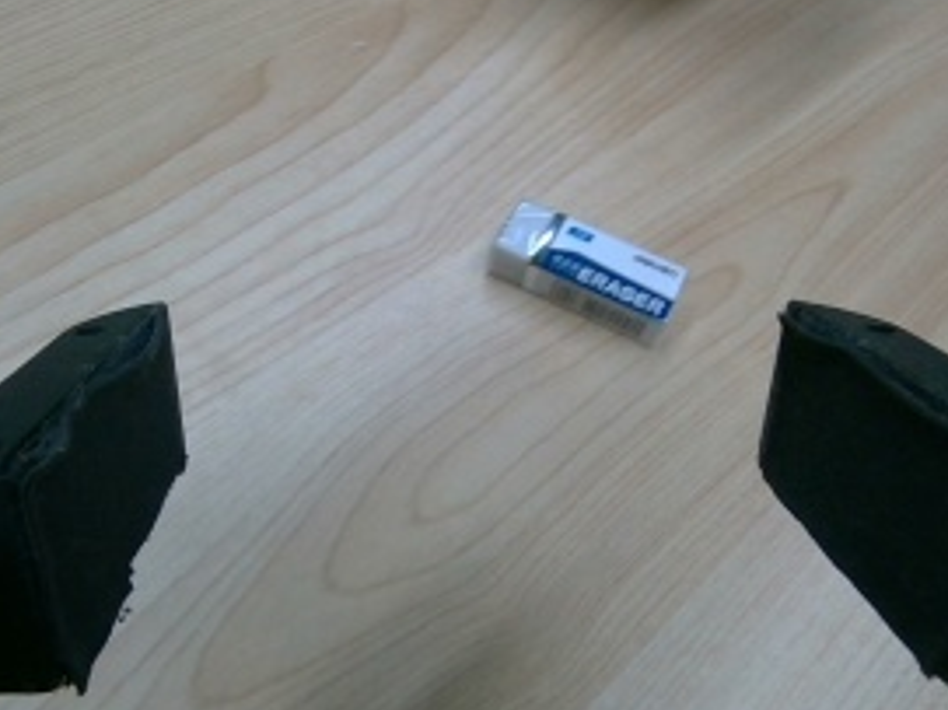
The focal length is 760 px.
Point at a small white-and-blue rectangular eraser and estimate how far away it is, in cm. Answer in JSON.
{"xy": [554, 253], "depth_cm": 17.6}
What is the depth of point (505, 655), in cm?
14.1
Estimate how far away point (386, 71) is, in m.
0.22
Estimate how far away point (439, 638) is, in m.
0.14
